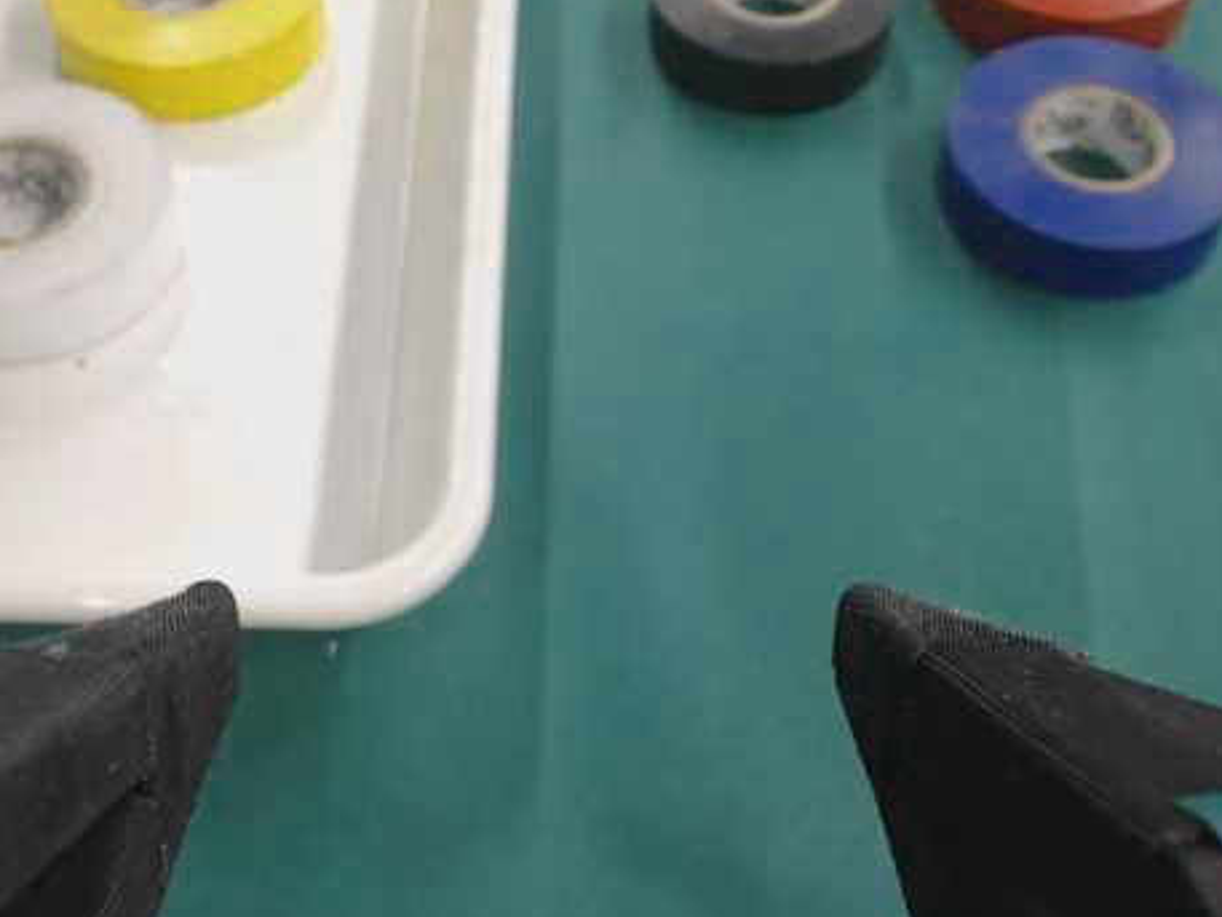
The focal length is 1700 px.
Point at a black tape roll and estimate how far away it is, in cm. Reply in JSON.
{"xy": [774, 17], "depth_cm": 45.4}
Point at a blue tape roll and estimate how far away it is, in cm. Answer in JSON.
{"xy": [1094, 164], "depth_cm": 44.4}
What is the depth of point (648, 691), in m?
0.364
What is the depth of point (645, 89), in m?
0.463
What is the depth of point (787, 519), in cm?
38.7
